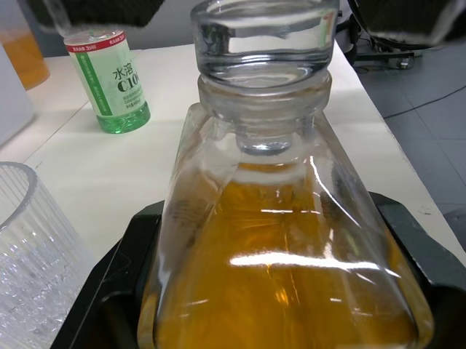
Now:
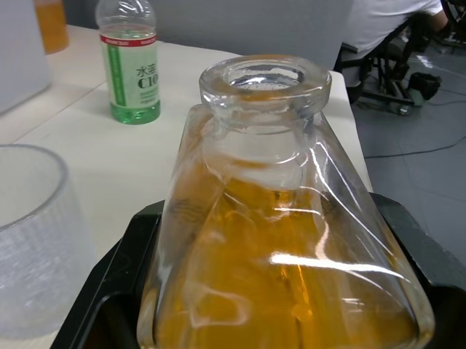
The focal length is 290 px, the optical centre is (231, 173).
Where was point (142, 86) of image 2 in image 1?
[123, 90]
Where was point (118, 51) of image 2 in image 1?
[88, 57]
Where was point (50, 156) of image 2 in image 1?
[15, 167]
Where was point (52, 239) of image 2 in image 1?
[33, 259]
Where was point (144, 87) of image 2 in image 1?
[125, 90]
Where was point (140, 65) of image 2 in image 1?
[115, 67]
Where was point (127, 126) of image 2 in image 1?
[118, 135]
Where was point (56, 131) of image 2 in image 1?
[47, 158]
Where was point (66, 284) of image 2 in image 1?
hidden
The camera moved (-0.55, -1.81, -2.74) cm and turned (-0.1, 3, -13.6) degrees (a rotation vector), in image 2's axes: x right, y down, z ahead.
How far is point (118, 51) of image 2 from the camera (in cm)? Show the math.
Same point in image 1: (88, 57)
Lens distortion: small
Without the rotation = (88, 57) rotated by (0.1, -3, 13.6) degrees = (101, 21)
Shift in y = 21 - 51 = -30 px
Pixels from centre = 21 - 173 = -152 px
Depth = (focal length * move down - pixels from centre * move ahead) / shift = (290 * (-1.81) - (-152) * (-2.74)) / (-30) = (-524.9 - 416.48) / (-30) = -941.38 / (-30) = 31.4 cm
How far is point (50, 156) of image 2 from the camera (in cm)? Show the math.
Same point in image 1: (15, 167)
Lens distortion: small
Without the rotation = (15, 167) rotated by (0.1, -3, 13.6) degrees = (-2, 112)
Shift in x = -2 - 50 = -52 px
Pixels from centre = -2 - 231 = -233 px
Depth = (focal length * move right - pixels from centre * move ahead) / shift = (290 * (-0.55) - (-233) * (-2.74)) / (-52) = (-159.5 - 638.42) / (-52) = -797.92 / (-52) = 15.3 cm
